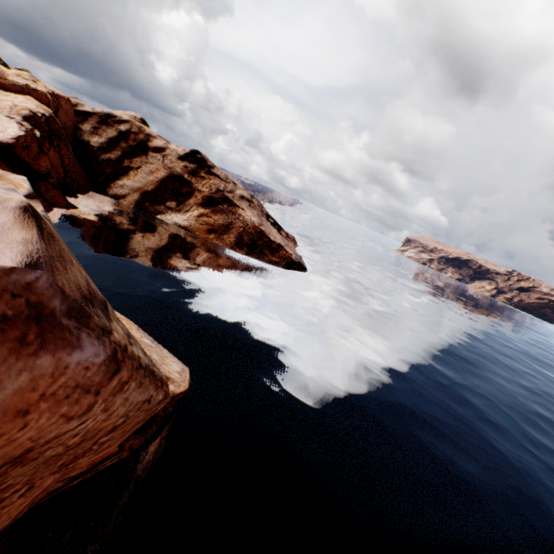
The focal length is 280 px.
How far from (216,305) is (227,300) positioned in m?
1.56

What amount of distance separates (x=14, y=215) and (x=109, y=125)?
137 ft

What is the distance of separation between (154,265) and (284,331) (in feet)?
39.1

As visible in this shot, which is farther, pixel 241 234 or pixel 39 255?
pixel 241 234

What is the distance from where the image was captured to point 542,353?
5278 centimetres

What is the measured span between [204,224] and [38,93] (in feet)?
69.0

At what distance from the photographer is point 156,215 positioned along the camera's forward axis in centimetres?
3606

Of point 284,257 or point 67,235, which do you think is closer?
point 67,235

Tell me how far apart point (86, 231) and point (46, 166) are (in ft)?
23.8

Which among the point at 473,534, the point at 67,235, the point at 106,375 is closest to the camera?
the point at 106,375

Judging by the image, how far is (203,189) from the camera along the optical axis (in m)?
36.7

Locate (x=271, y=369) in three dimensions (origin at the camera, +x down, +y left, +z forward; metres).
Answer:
(5.41, 0.33, 16.25)

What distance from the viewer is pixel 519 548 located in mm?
11688

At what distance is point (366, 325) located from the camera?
29.4 metres

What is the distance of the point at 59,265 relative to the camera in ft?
14.0

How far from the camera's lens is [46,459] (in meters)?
4.51

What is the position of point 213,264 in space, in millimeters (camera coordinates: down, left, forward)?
(-1278, 6478, 28203)

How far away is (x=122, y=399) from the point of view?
17.0ft

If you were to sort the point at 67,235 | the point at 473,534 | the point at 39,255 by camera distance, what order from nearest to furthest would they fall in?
the point at 39,255 → the point at 473,534 → the point at 67,235

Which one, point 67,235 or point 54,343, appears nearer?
point 54,343

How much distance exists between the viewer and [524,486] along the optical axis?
1531 centimetres

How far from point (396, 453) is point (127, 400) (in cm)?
1403

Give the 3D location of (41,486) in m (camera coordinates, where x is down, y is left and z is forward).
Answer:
(3.73, 4.19, 4.92)
